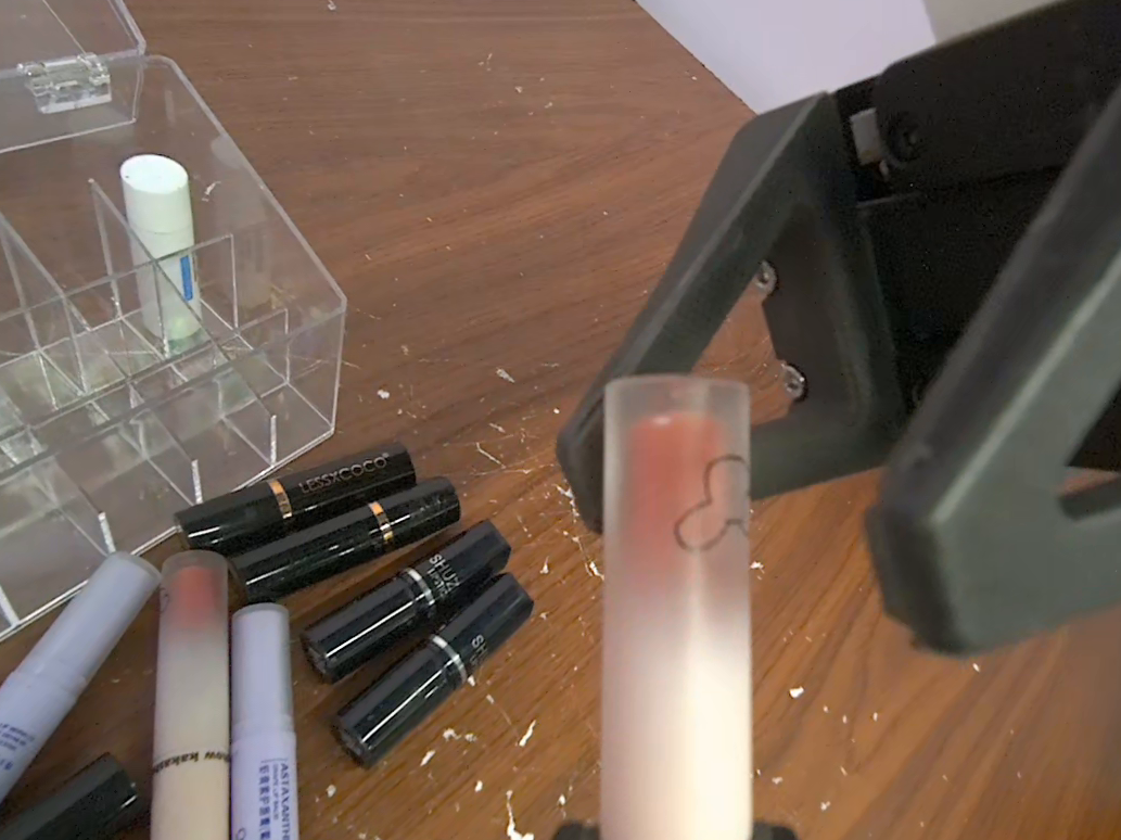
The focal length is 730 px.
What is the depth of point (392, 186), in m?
0.400
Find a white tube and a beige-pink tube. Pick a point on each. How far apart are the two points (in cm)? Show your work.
White tube: at (10, 729), depth ≈ 19.7 cm
Beige-pink tube: at (676, 602), depth ≈ 8.3 cm
Offset across the image ≈ 18.8 cm
Depth offset = 19.7 − 8.3 = 11.4 cm
Distance = √(offset across the image² + depth offset²) = √(18.8² + 11.4²) = 22.0 cm
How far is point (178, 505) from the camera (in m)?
0.252
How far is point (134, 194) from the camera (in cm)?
25.0
